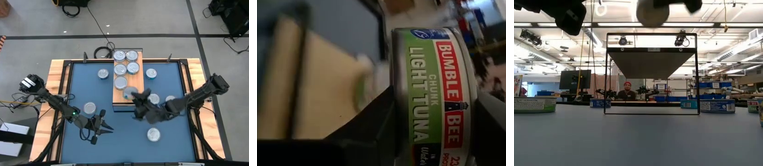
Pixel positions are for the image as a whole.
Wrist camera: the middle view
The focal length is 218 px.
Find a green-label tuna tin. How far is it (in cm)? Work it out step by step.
Pixel: (435, 109)
Opposite edges: (396, 101), (474, 101)
Span in the image = 474 - 396 = 78 px
Actual span: about 3.1 cm
Depth = focal length * actual span / span in the image = 218 * 3.1 / 78 = 8.7 cm
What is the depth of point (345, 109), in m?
0.232
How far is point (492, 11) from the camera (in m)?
4.175
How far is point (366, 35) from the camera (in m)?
0.613
